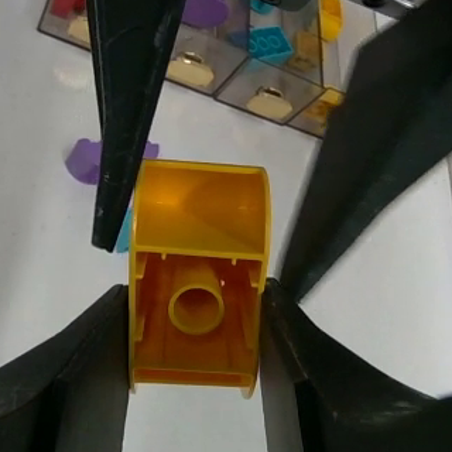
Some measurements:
If the purple lego at (x=205, y=10) were picked up and set down right beside the yellow-orange lego at (x=199, y=253), would it have moved mostly away from the camera or toward the camera?
A) away from the camera B) toward the camera
Answer: B
If a loop walks image rows from top to bottom, which of the yellow-orange lego at (x=199, y=253) or the purple lego at (x=205, y=10) does it hit last?
A) the purple lego B) the yellow-orange lego
Answer: B
